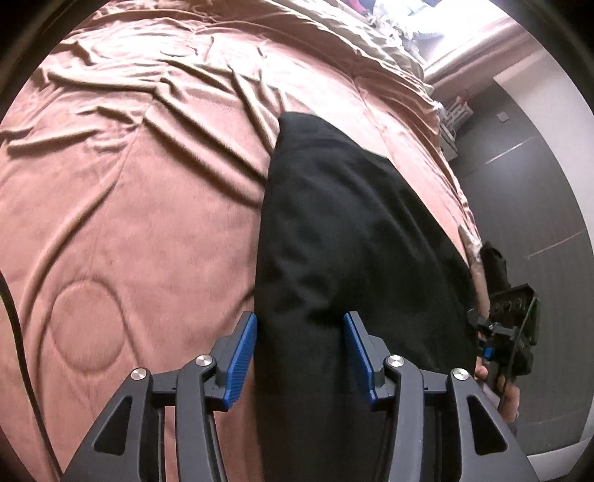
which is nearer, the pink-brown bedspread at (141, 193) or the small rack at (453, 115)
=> The pink-brown bedspread
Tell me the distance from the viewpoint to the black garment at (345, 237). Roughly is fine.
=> Approximately 5 in
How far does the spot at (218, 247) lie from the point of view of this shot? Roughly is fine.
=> Approximately 6 in
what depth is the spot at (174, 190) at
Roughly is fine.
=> Approximately 5 in
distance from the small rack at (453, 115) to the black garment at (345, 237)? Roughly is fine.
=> Approximately 68 in
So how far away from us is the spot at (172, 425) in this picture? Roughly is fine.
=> Approximately 3 in
